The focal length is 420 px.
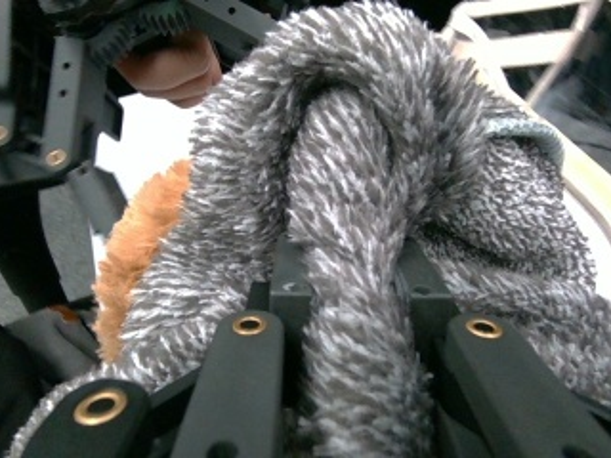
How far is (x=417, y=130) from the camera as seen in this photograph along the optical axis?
0.264 ft

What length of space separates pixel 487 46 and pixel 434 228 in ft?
0.80

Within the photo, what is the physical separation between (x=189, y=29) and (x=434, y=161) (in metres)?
0.14

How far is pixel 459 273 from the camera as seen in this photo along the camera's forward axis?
0.309ft

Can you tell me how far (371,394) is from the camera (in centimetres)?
6.6

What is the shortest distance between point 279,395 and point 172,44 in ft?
0.58

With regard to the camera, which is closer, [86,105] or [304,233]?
[304,233]

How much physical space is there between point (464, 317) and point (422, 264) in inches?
0.64

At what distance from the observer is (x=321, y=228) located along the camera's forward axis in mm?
81

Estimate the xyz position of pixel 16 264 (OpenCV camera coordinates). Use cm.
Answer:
(-38.8, 4.7, 54.9)

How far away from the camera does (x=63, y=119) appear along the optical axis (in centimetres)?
15.5

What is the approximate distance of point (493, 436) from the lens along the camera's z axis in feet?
0.17

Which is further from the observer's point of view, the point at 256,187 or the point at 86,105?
the point at 86,105

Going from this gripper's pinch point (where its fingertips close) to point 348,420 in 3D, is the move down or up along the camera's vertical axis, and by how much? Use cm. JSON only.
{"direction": "down", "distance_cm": 2.4}

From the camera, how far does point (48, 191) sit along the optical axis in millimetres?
1362

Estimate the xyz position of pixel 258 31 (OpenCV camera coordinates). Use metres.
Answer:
(-0.018, -0.075, 0.157)

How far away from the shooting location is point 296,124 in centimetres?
8.8

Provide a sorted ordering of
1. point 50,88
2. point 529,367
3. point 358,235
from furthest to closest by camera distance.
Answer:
1. point 50,88
2. point 358,235
3. point 529,367

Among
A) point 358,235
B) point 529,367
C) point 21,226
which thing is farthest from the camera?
point 21,226

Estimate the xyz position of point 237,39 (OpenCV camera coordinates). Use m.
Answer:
(-0.026, -0.074, 0.162)

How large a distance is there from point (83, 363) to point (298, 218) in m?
0.44

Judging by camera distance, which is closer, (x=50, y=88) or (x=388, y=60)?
(x=388, y=60)

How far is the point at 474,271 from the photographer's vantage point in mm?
94

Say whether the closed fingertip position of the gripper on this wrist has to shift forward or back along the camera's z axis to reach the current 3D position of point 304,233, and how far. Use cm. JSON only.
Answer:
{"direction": "back", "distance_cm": 2.9}

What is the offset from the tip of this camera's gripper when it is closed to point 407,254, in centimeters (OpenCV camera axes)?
(1.4, -0.1, -2.4)

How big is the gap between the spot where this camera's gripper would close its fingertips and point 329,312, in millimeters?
41

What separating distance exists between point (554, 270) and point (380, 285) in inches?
1.86
